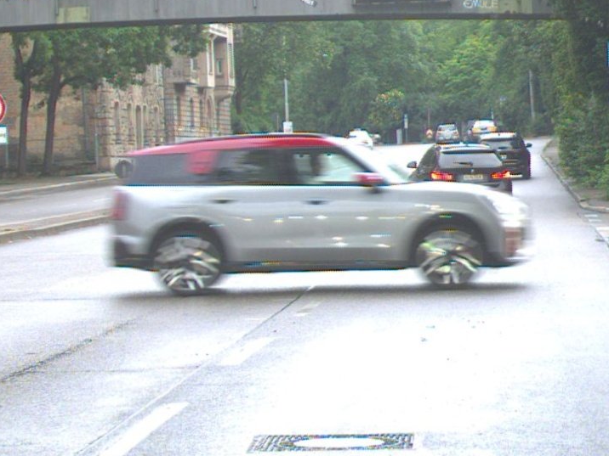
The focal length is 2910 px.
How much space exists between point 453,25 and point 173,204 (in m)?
47.7

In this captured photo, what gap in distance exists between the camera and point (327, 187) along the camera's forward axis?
30.2m

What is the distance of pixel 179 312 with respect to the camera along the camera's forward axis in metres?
26.8

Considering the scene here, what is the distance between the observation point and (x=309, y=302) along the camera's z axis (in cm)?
2778

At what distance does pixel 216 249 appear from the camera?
3013 centimetres

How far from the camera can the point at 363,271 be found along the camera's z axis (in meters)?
30.1

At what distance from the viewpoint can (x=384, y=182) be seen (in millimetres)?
30293

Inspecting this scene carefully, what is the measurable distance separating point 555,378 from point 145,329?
6320 millimetres

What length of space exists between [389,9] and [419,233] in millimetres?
45252

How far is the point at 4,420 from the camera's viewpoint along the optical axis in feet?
53.5

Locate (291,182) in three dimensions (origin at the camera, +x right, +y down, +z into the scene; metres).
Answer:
(-0.14, -0.46, 30.14)

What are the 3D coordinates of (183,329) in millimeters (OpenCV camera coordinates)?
(-1000, 836, 24191)

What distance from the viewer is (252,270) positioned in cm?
3018

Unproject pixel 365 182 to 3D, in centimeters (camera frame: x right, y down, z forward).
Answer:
(63, -47, 3019)

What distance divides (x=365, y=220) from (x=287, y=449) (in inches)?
599

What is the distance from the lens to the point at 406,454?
14121 mm

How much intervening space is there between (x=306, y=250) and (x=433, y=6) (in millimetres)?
45103
